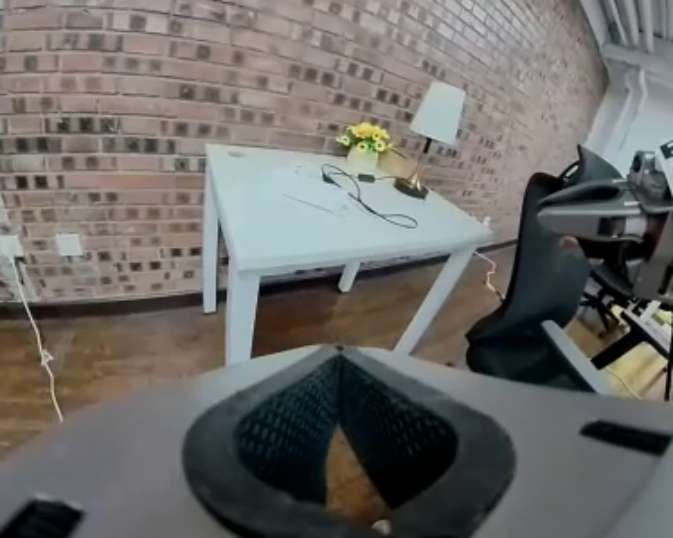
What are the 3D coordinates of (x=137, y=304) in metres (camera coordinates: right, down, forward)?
(-0.850, 0.184, 1.030)

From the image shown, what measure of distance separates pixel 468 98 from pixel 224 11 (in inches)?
48.77

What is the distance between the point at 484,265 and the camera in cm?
231.8

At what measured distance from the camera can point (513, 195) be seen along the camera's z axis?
2150 mm

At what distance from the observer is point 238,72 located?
0.670 metres

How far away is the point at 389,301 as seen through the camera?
1.607 m

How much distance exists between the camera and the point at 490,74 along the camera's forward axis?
1127 mm

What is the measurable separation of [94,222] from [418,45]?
4.661ft

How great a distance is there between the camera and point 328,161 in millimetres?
962

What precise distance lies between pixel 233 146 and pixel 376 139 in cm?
50.7

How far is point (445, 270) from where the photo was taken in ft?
3.165

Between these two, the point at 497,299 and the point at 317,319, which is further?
the point at 497,299

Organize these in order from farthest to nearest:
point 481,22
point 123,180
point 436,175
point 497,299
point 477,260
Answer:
point 477,260, point 497,299, point 436,175, point 481,22, point 123,180

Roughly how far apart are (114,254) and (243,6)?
3.174 ft

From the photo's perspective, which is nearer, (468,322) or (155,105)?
(155,105)

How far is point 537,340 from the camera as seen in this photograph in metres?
0.812

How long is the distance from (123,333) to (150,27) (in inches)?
43.82

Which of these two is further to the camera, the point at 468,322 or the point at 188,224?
the point at 468,322

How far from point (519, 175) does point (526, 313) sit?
1.811 metres

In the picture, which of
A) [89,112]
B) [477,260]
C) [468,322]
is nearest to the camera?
[89,112]

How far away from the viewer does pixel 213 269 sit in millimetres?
1049

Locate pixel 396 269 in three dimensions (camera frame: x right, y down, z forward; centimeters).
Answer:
(41.0, 0.5, 183.7)

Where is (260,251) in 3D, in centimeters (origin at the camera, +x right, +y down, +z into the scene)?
(-12.7, -2.8, 44.1)
